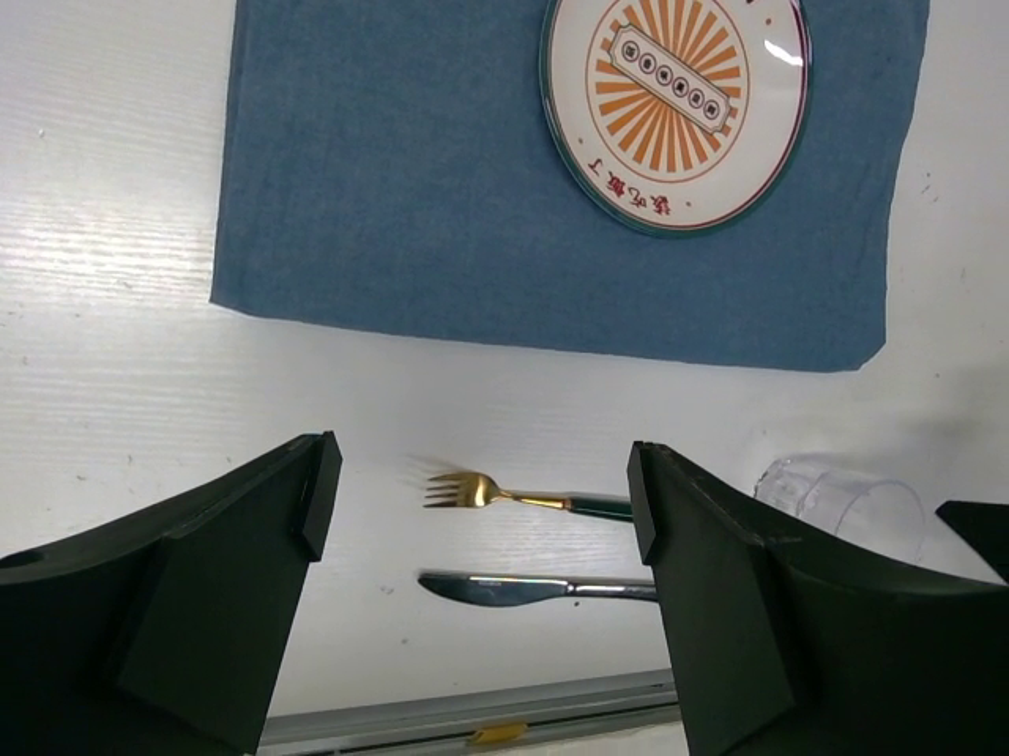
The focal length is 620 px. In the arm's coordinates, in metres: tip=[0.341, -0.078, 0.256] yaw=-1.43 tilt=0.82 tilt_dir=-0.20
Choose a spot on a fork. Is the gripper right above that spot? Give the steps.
Fork: pixel (521, 496)
Going straight down, the gripper lands at: (364, 365)
Gap right in the image ≈ 0.103 m
Gap up in the image ≈ -0.092 m
Image right, in the arm's axes = (cos(yaw), sin(yaw)) = (cos(-1.43), sin(-1.43)) = (0.140, -0.990)
Image up, in the arm's axes = (-sin(yaw), cos(yaw)) = (0.990, 0.140)
Move = gap right × image right + gap up × image up = 0.103 × (0.140, -0.990) + (-0.092) × (0.990, 0.140) = (-0.077, -0.115) m
Goal = tip + move = (0.341, -0.078) + (-0.077, -0.115) = (0.264, -0.193) m
Length of the move = √((-0.077)² + (-0.115)²) = 0.138 m
Lined up (within 0.02 m)? 0.138 ≥ 0.02, so no
